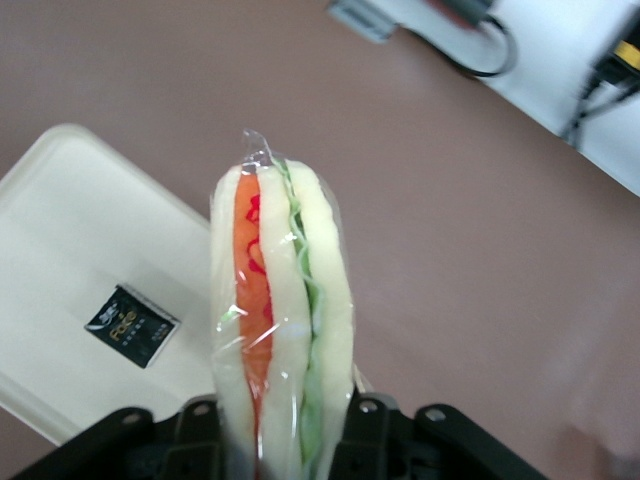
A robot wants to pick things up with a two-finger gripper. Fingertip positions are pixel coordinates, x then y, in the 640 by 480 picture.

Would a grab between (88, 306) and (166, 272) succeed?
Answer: No

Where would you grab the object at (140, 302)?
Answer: [[116, 354], [160, 293]]

